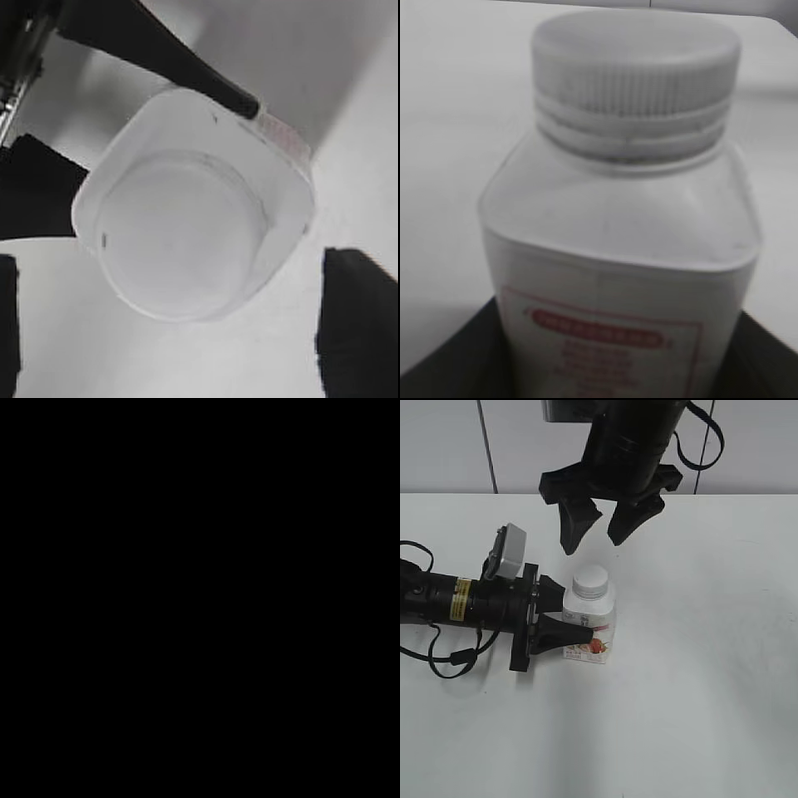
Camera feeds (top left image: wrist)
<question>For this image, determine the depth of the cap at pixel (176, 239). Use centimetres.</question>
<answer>Roughly 15.4 cm from the viewpoint.</answer>
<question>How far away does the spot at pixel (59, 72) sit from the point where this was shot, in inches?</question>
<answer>It's about 11.2 in away.</answer>
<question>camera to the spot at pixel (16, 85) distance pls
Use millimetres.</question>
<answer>Looks like 194 mm.</answer>
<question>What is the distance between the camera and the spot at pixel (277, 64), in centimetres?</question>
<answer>Depth: 26.7 cm.</answer>
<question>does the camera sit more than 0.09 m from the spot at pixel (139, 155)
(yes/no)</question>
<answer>yes</answer>
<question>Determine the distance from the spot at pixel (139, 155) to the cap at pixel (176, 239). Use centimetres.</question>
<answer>Roughly 3.0 cm.</answer>
